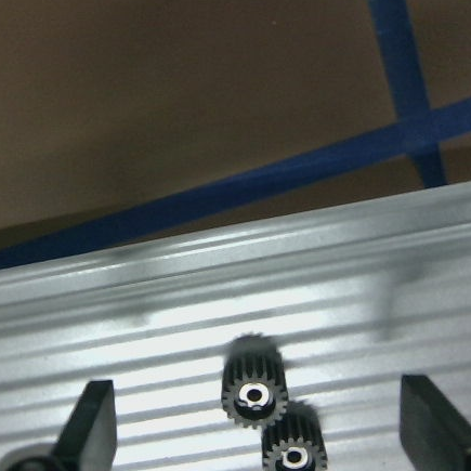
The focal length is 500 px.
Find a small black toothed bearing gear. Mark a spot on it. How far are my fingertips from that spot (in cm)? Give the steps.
Where the fingertips would meet: pixel (254, 392), depth ≈ 16.0 cm
Small black toothed bearing gear: pixel (254, 392), depth ≈ 16.8 cm
Forward = object depth − fingertip depth = 16.8 − 16.0 = 0.8 cm
Right of the fingertips ≈ 0.1 cm
Down from the fingertips ≈ 0.3 cm
Total distance = √(forward² + right² + down²) = √(0.8² + 0.1² + 0.3²) = 0.9 cm
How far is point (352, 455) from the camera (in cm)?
18.0
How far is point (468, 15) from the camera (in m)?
0.145
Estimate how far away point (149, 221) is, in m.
0.163
